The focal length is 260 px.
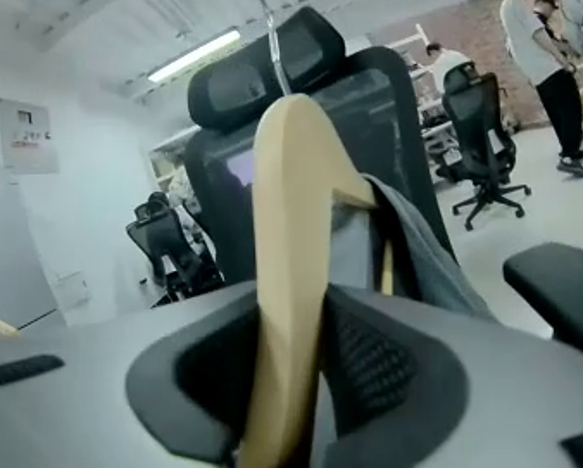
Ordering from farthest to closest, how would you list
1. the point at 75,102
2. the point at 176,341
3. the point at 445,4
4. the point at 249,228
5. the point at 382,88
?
the point at 445,4 → the point at 75,102 → the point at 249,228 → the point at 382,88 → the point at 176,341

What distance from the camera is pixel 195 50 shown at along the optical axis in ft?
6.989

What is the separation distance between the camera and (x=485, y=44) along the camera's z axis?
9.009 ft

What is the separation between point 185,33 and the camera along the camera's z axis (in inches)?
73.14

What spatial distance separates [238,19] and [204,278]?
292.5cm

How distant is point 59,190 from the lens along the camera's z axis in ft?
5.416

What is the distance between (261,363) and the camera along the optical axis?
0.094 m

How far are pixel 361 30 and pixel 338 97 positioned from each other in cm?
352.3

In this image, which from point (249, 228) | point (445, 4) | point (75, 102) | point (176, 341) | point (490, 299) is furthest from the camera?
point (445, 4)

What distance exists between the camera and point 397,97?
0.384 meters

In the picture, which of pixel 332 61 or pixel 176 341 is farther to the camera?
pixel 332 61

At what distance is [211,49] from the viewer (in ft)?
7.174

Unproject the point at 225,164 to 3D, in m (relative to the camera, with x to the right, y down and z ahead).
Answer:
(-0.141, -0.140, 0.526)

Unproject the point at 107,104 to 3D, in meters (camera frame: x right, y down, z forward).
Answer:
(-2.152, -1.340, 2.376)

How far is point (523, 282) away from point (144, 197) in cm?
339.5

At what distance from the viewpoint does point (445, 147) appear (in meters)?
2.440

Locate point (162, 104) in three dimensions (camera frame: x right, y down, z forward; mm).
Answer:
(-2009, -1864, 3397)

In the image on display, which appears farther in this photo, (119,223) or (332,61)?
(119,223)

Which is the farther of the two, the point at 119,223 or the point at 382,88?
the point at 119,223

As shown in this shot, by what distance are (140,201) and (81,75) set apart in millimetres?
1552

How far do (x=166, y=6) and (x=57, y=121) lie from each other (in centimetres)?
148.1

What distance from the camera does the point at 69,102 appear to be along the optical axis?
1.776 meters

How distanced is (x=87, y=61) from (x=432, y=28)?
15.768 feet
